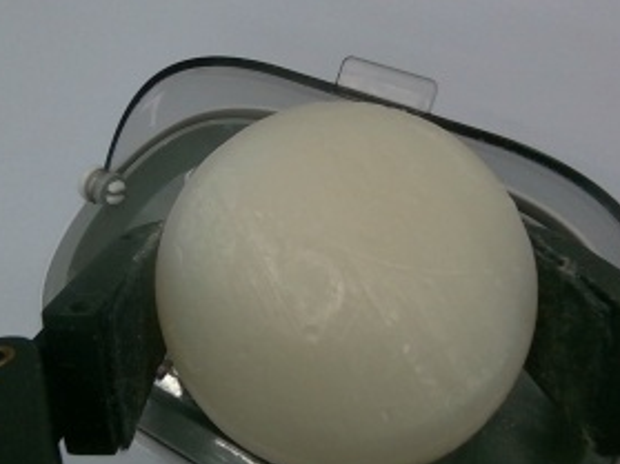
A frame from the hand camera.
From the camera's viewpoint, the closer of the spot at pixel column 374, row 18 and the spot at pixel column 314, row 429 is the spot at pixel column 314, row 429.
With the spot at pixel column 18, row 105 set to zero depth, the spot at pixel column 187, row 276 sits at -0.141 m.
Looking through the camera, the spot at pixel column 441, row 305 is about 0.064 m away.
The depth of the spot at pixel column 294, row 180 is 0.068 m.
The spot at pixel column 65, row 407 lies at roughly 0.066 m from the camera.
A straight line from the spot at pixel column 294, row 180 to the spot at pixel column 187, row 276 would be 0.020 m long.
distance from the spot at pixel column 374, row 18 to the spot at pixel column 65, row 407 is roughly 0.175 m
